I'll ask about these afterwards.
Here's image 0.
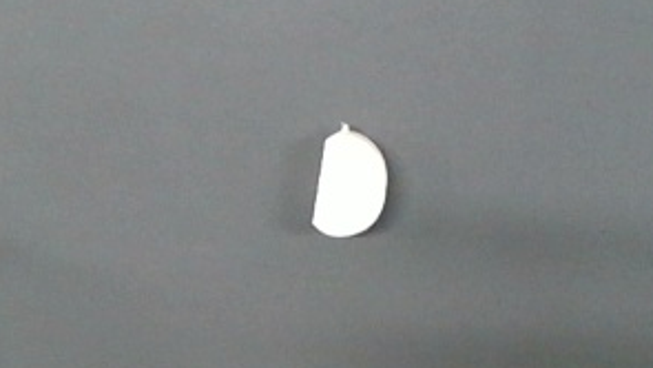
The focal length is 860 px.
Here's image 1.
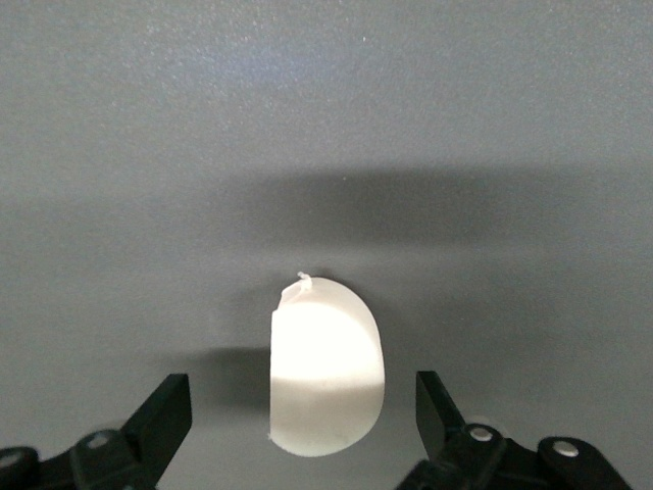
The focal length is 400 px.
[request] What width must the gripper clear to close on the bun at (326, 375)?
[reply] I'd put it at 3.9 cm.
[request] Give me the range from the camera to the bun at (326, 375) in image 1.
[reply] Roughly 13.5 cm from the viewpoint.
